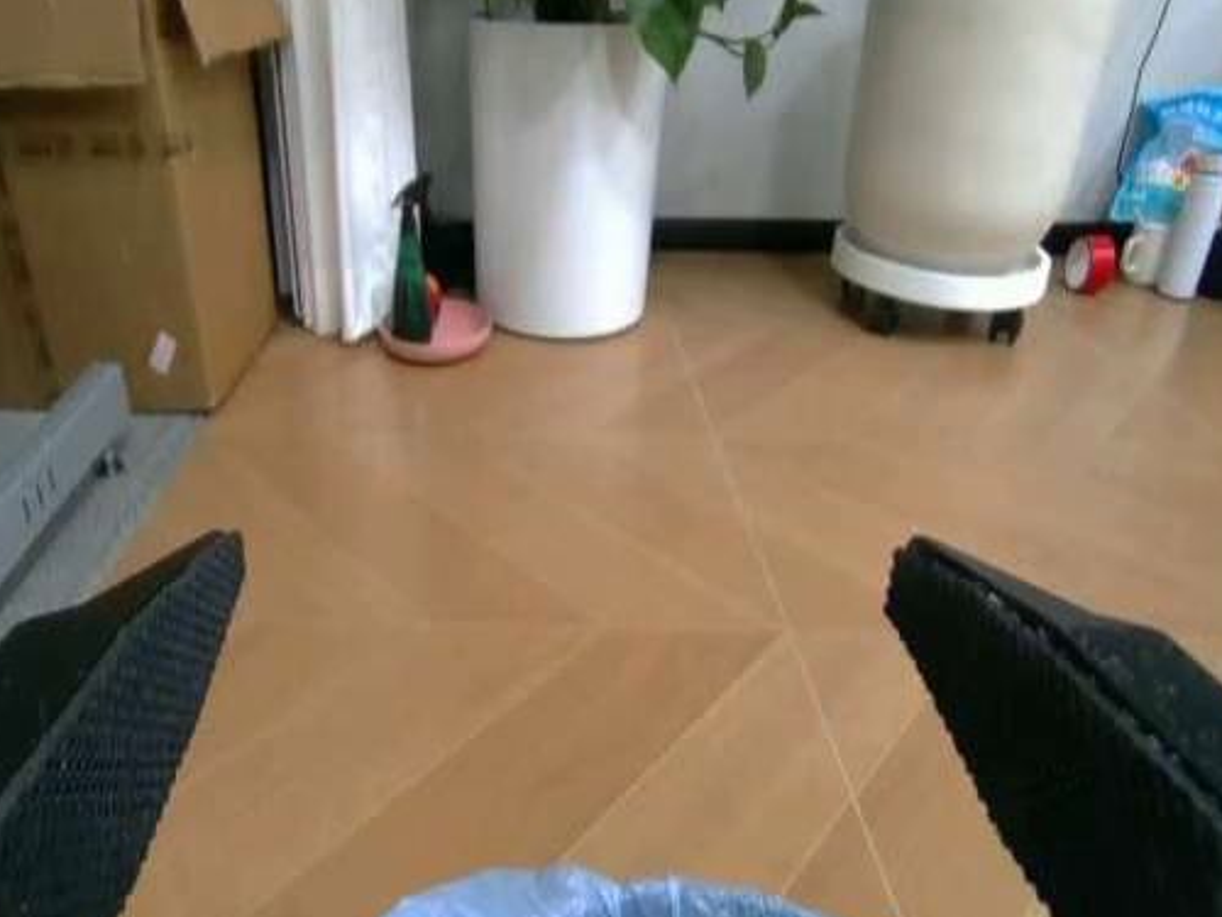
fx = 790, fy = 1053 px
Give me the width of the white pot near 565,96, please. Answer in meters. Tell me briefly. Answer: I'd say 0.32 metres.
i need the depth for the white pot near 565,96
Answer in meters. Tell me briefly. Answer: The depth is 1.31 metres.
